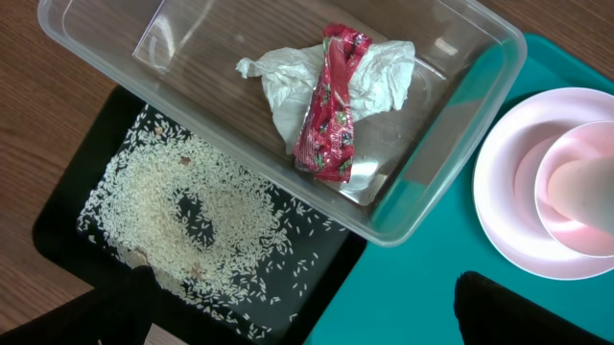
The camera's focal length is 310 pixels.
Distance from the claw tips to the black tray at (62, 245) is estimated at 325 mm.
The depth of the white napkin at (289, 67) is 259 mm.
To center the white napkin on the tool axis, the gripper moves 16 mm left and 38 mm up.
